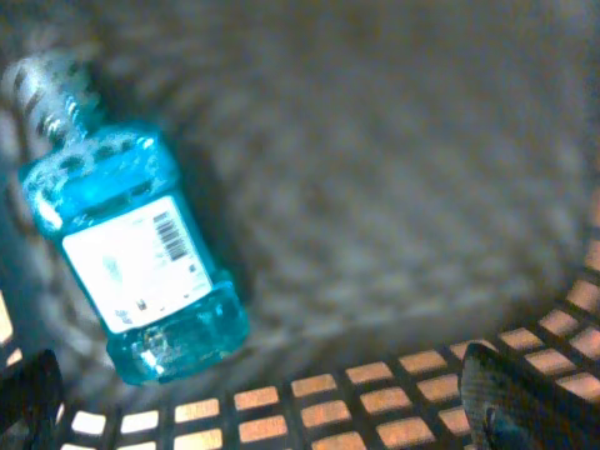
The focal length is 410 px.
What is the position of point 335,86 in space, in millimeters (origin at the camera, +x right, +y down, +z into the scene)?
(20, -79, 234)

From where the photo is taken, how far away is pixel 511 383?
81 millimetres

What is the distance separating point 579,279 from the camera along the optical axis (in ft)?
0.958

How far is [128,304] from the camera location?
20.2 cm

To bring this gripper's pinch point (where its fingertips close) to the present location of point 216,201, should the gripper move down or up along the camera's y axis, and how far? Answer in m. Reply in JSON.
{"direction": "up", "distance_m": 0.047}

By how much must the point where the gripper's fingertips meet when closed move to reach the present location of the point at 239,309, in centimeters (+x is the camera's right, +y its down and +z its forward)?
(-2.5, 1.3, 13.0)

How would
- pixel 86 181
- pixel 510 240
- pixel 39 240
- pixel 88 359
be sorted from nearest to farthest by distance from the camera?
pixel 86 181
pixel 39 240
pixel 88 359
pixel 510 240

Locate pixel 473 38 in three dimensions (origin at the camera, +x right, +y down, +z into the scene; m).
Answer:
(0.099, -0.108, 0.243)

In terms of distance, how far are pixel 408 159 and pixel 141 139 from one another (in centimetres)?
15.6

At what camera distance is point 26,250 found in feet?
0.699

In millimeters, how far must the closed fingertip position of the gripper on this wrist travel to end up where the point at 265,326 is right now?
170

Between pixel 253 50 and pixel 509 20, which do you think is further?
pixel 509 20

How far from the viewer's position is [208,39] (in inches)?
8.33

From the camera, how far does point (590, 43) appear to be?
0.255 metres

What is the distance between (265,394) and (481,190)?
189 mm

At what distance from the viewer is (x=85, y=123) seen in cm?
19.1

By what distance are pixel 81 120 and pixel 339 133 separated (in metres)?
0.140

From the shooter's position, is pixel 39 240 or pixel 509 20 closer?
pixel 39 240

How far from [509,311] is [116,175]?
0.893ft

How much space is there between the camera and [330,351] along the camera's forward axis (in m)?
0.272

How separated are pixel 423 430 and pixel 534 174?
0.174m

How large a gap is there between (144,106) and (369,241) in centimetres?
15.6

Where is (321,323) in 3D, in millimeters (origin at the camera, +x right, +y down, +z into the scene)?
(14, 65, 269)

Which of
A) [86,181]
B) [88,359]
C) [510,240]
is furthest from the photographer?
[510,240]

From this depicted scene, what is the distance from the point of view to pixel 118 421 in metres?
0.231

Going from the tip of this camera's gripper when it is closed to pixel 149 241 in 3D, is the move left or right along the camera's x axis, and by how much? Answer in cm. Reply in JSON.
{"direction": "left", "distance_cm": 6.6}

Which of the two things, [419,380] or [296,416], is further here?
[419,380]
